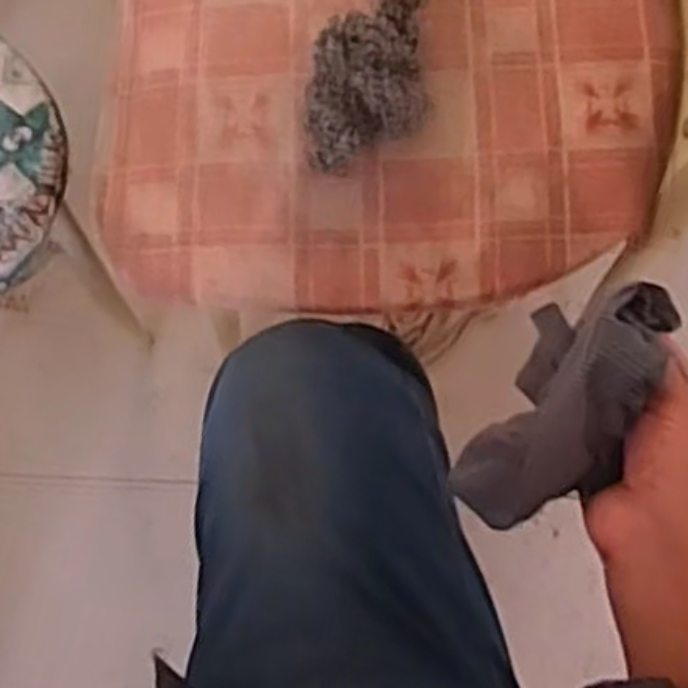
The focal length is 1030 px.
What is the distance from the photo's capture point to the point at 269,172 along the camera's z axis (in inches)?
24.53

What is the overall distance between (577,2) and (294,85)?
7.52 inches

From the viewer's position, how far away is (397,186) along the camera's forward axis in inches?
24.59

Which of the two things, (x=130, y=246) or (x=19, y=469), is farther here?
(x=19, y=469)

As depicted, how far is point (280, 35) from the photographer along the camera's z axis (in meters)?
0.640

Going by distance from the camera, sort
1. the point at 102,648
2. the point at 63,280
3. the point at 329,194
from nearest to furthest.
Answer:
the point at 329,194, the point at 102,648, the point at 63,280

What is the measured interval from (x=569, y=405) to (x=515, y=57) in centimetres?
27.8

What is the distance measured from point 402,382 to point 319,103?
172 mm

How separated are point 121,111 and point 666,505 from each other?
1.326ft

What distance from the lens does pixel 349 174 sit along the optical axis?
621 mm

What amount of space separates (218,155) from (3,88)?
0.491 ft

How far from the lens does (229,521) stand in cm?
58.6

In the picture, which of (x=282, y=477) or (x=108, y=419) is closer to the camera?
(x=282, y=477)

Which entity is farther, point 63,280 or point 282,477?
point 63,280

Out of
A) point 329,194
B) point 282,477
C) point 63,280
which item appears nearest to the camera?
point 282,477

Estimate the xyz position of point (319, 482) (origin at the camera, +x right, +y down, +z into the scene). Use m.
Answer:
(-0.013, 0.075, 0.563)

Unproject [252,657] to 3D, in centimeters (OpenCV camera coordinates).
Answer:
(-4.9, 16.5, 55.1)

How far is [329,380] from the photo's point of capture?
1.924ft

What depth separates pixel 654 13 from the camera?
25.94 inches

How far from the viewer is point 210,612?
592 millimetres

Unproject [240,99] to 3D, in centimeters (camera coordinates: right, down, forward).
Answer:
(-6.5, -15.3, 63.2)

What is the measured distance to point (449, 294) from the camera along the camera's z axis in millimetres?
622

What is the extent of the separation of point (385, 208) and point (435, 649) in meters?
0.255
